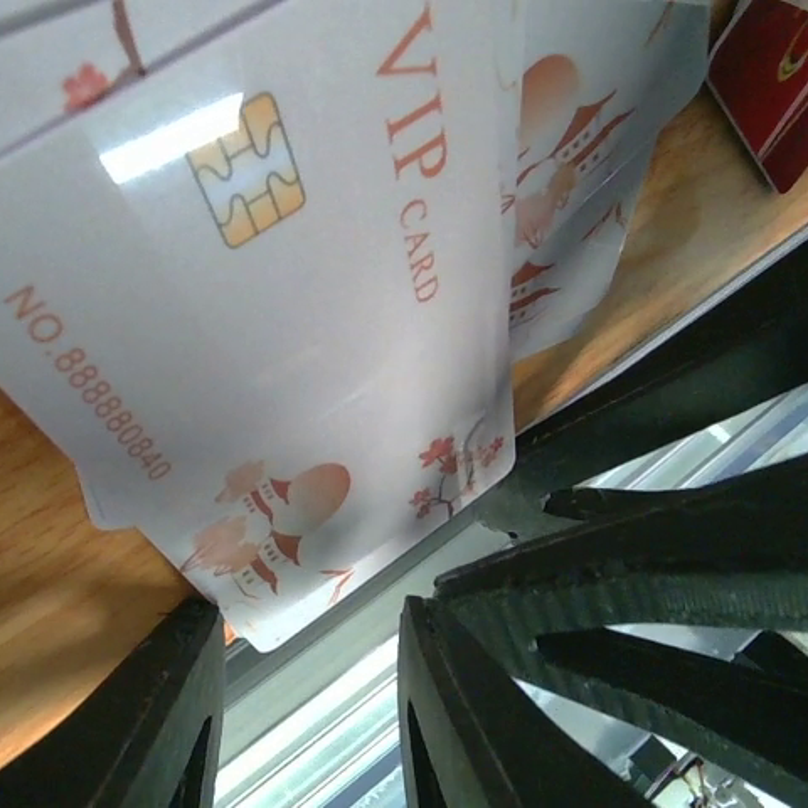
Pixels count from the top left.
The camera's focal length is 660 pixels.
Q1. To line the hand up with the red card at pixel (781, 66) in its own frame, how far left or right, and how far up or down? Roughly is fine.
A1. Shift 7 centimetres to the right and 7 centimetres up.

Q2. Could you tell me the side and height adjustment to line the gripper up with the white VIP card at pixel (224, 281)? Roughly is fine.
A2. 1 centimetre to the left, 5 centimetres up.

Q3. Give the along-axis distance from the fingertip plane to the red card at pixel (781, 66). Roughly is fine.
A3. 4 centimetres.

